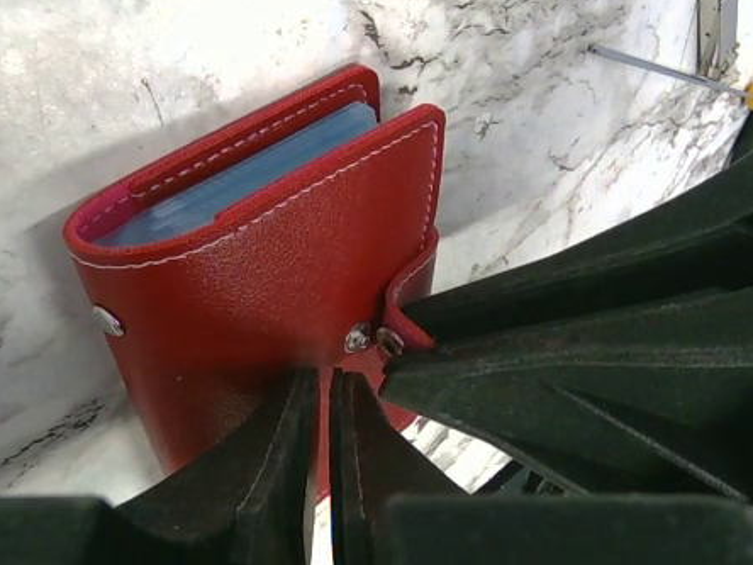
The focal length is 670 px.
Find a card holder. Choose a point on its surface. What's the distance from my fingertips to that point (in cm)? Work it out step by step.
Where the fingertips would meet: at (324, 386), depth ~ 14.9 cm
Card holder: at (267, 285), depth ~ 12.4 cm
Forward = object depth - fingertip depth = 12.4 - 14.9 = -2.5 cm
Right of the fingertips ~ -1.0 cm
Down from the fingertips ~ -2.2 cm
Total distance = sqrt(forward**2 + right**2 + down**2) = sqrt((-2.5)**2 + (-1.0)**2 + (-2.2)**2) = 3.5 cm
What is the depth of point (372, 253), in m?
0.143
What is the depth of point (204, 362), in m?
0.124
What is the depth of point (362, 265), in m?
0.142
